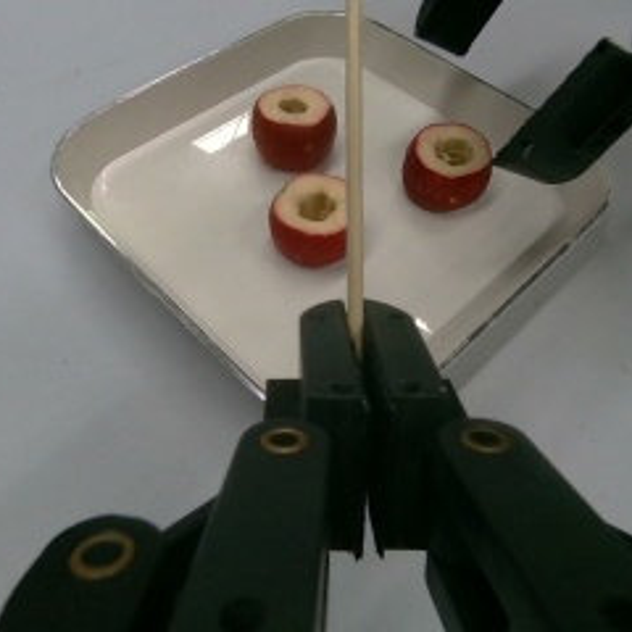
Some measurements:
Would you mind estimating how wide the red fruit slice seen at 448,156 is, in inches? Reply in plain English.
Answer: A gripper closing on the red fruit slice seen at 448,156 needs an opening of about 1.1 in.
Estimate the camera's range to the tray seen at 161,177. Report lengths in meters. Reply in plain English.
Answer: The range from the camera to the tray seen at 161,177 is 0.210 m.
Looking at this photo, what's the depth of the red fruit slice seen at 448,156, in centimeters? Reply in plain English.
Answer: The red fruit slice seen at 448,156 lies at roughly 19.5 cm from the camera.
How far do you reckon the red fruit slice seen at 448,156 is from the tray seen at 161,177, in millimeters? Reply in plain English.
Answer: The distance from the red fruit slice seen at 448,156 to the tray seen at 161,177 is 103 mm.
